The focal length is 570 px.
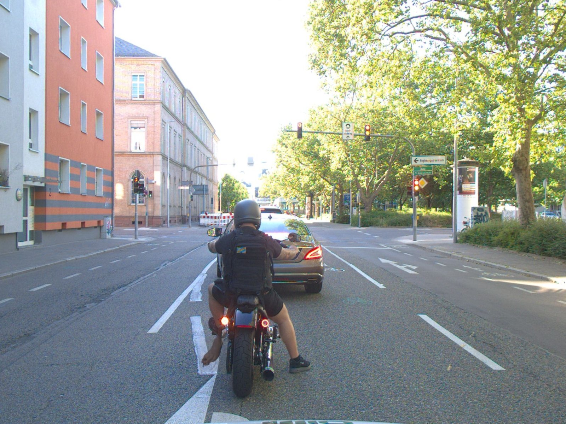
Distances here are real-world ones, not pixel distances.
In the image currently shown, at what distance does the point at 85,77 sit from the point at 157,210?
890 inches

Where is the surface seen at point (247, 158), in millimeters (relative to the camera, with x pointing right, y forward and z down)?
(-3247, 51762, -4655)

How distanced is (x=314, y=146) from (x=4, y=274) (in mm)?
58237

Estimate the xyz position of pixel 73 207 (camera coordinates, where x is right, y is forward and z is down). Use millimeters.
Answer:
(-9099, 24668, -177)

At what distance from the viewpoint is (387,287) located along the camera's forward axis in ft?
38.3

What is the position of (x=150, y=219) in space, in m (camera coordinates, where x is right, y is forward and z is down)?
(-11.14, 47.96, 0.61)

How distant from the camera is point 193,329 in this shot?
747 cm

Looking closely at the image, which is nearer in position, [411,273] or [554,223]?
[411,273]

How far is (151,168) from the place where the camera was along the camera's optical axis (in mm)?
48017

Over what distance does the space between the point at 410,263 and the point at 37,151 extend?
553 inches

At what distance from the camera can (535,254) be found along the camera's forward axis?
62.8 feet

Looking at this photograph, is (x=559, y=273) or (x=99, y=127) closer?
(x=559, y=273)

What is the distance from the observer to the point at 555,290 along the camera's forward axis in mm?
11746

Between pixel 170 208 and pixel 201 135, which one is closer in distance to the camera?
pixel 170 208

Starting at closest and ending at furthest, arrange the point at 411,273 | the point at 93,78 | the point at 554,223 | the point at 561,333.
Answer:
the point at 561,333 → the point at 411,273 → the point at 554,223 → the point at 93,78

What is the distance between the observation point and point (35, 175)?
20.8 metres

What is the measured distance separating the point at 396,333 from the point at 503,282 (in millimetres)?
6753

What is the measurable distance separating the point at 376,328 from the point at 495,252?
581 inches

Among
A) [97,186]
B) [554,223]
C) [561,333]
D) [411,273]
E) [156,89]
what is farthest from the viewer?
[156,89]

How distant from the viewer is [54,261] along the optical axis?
16734 millimetres

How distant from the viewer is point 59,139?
23.1 metres

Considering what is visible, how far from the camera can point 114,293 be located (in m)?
10.9

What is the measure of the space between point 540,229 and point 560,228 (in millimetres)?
1328
